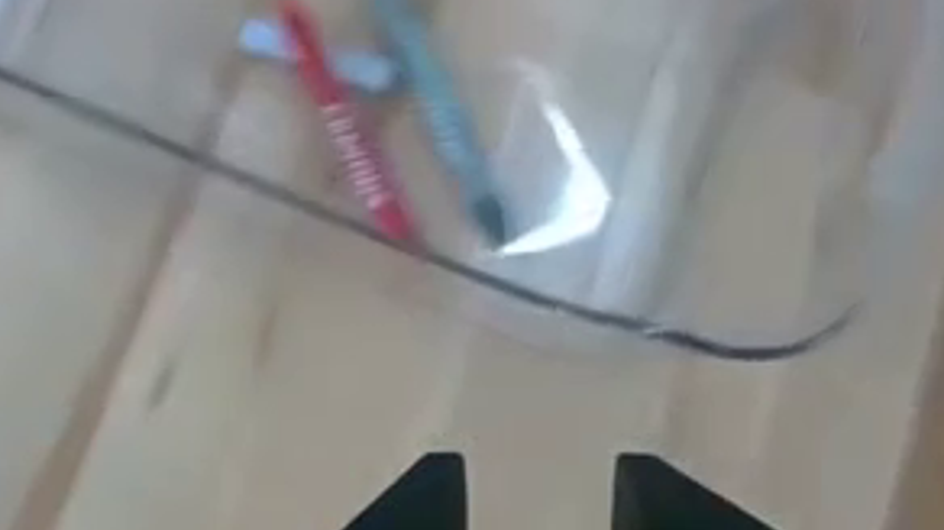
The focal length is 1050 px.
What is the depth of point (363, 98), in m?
0.306
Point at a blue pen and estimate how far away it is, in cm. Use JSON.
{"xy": [447, 121], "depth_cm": 30.7}
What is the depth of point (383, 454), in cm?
29.2
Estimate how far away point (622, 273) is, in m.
0.310
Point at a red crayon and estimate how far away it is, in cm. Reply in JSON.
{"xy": [370, 172], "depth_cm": 30.1}
